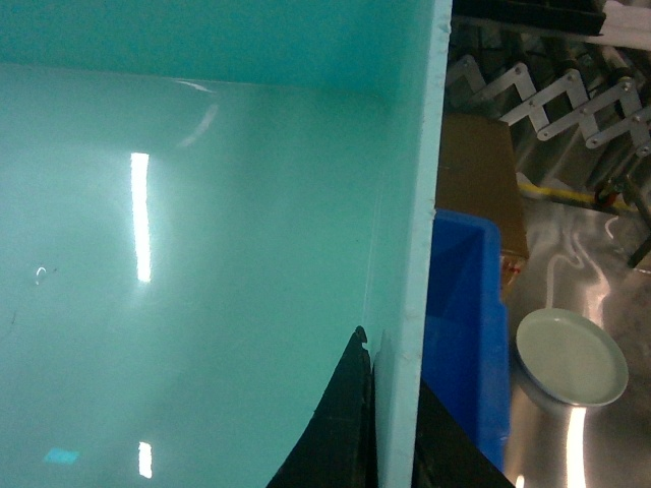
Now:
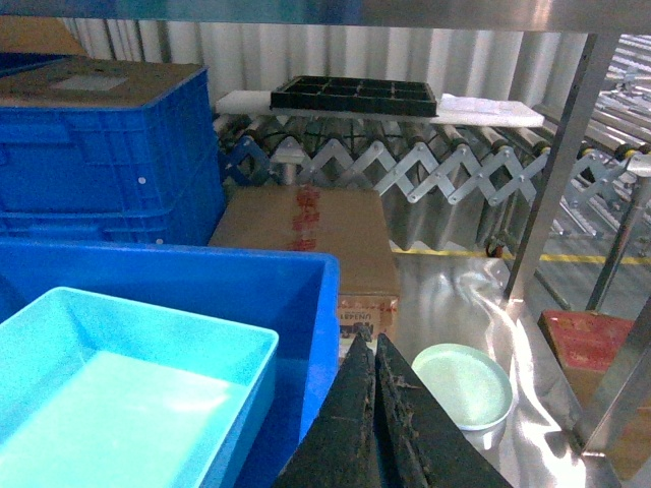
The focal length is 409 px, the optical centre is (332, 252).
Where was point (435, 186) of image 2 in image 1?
[575, 125]
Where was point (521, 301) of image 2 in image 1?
[647, 272]
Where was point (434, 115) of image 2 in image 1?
[598, 34]
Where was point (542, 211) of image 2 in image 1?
out of view
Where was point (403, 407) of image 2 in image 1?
on the gripper
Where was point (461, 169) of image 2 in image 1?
[615, 108]
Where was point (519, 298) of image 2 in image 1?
[646, 269]
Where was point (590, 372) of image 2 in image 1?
out of view
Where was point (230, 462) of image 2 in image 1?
hidden
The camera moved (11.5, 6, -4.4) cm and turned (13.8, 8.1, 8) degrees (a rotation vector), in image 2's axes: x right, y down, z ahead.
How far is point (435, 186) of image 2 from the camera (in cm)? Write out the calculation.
Match in image 1: (575, 125)
Lens distortion: small
Without the rotation = (575, 125) rotated by (-13.8, -8.1, -8) degrees = (482, 207)
Shift in x = 482 - 435 = 47 px
Pixels from centre = 482 - 332 = 150 px
Depth = (focal length · move right - pixels from centre · move ahead) / shift = (409 · 11.5 - 150 · (-4.4)) / 47 = (4703.5 - (-660)) / 47 = 5363.5 / 47 = 114.1 cm
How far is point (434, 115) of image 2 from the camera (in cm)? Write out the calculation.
Match in image 1: (598, 34)
Lens distortion: small
Without the rotation = (598, 34) rotated by (-13.8, -8.1, -8) degrees = (482, 133)
Shift in x = 482 - 434 = 48 px
Pixels from centre = 482 - 332 = 150 px
Depth = (focal length · move right - pixels from centre · move ahead) / shift = (409 · 11.5 - 150 · (-4.4)) / 48 = (4703.5 - (-660)) / 48 = 5363.5 / 48 = 111.7 cm
